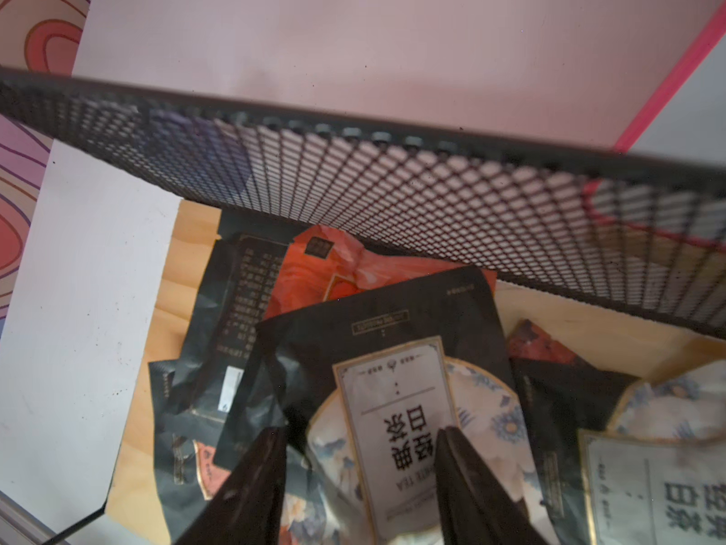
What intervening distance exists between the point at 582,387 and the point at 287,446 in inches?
3.76

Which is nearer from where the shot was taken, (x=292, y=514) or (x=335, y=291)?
(x=292, y=514)

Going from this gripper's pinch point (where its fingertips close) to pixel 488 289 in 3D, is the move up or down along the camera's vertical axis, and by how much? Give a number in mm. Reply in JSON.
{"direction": "up", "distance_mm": 45}

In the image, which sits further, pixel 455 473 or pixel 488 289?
pixel 488 289

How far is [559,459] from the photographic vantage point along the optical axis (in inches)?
3.89

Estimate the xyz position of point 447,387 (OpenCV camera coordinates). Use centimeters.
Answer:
(2.7, 3.4, 9.7)

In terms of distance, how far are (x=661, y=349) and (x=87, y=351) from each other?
0.52 meters

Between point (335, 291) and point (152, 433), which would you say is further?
point (152, 433)

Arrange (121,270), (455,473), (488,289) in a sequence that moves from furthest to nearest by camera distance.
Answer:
(121,270), (488,289), (455,473)

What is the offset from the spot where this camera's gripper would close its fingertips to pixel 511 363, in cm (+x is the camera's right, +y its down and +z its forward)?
(4.9, -2.1, 1.0)

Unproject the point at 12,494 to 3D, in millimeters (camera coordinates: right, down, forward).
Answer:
(-442, 262, 393)

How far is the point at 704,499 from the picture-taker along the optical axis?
0.08m

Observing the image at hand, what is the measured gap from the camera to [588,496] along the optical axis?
95 mm

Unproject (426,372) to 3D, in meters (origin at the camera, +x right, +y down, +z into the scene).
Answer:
(0.020, 0.029, 0.096)

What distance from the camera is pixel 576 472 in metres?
0.10

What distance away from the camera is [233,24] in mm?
350

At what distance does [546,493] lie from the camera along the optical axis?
10.1 centimetres

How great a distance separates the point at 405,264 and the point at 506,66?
26.2 centimetres

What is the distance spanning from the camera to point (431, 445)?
3.65 inches

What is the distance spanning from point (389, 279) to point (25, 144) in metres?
0.56

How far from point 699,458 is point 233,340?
155 mm

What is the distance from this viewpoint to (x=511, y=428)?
0.10 m

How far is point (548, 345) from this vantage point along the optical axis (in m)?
0.11

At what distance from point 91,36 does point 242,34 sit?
230 mm

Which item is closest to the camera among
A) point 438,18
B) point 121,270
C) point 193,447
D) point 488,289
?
point 488,289

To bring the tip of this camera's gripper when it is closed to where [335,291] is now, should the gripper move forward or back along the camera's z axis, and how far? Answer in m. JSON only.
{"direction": "forward", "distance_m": 0.020}

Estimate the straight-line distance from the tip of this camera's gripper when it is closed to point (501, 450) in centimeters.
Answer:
4.3
